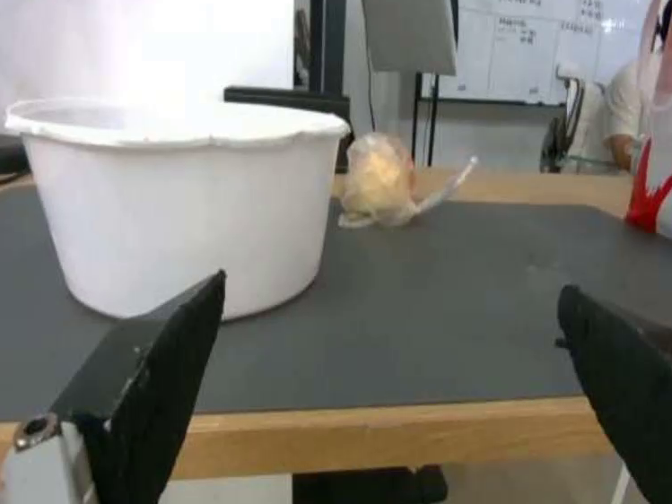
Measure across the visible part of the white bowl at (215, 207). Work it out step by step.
True span ~ 18.4 cm
Edge pixels: (40, 203), (328, 210)
Span in the image = sqrt((328 - 40)**2 + (210 - 203)**2) = 288 px
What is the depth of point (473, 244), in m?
0.47
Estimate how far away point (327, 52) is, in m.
0.92
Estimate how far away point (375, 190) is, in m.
0.47
